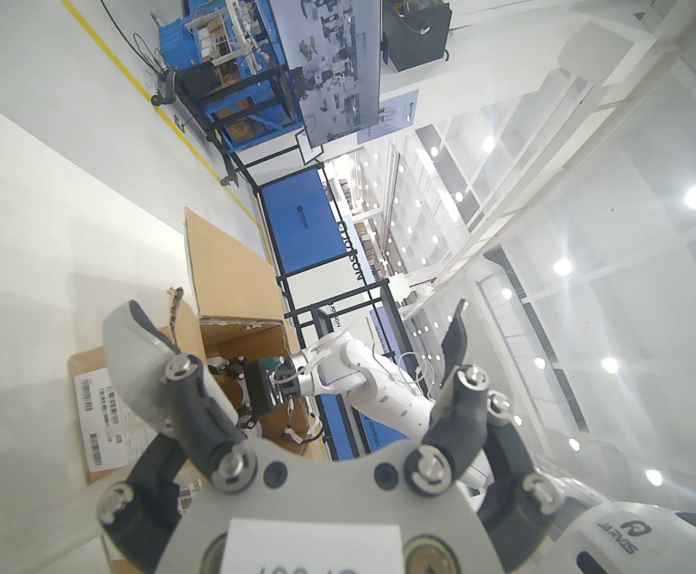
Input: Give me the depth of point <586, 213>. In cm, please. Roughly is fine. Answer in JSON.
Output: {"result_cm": 408}
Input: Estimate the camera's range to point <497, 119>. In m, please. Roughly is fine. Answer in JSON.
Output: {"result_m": 4.10}
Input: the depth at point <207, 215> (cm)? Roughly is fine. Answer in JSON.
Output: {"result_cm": 221}
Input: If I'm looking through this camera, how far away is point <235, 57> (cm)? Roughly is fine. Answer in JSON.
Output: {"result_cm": 223}
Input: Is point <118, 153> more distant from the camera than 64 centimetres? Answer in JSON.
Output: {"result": true}
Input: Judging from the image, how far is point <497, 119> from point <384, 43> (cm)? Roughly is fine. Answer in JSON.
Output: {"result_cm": 243}
